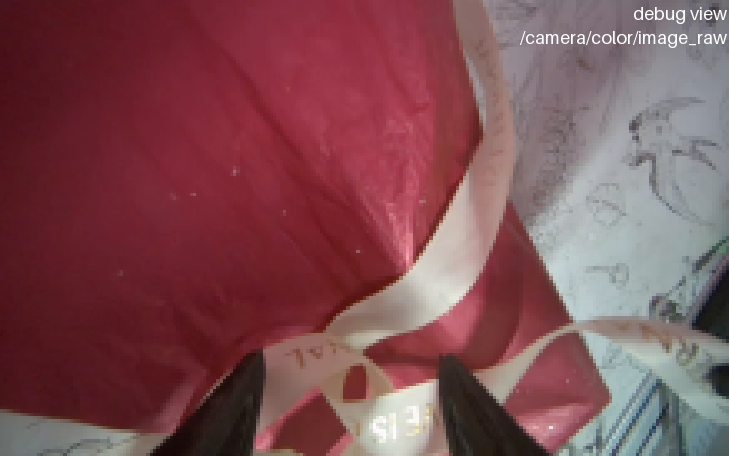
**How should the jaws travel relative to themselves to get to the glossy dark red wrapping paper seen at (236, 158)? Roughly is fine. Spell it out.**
left by four centimetres; up by seven centimetres; forward by three centimetres

